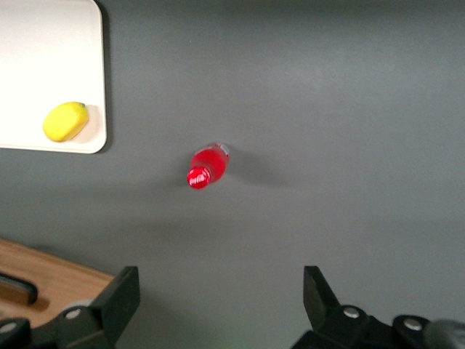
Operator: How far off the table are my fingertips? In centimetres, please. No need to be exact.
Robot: 37
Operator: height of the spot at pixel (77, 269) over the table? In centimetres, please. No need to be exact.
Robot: 2
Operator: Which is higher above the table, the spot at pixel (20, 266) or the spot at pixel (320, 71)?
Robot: spot at pixel (20, 266)
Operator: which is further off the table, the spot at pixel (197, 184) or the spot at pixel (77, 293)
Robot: spot at pixel (197, 184)
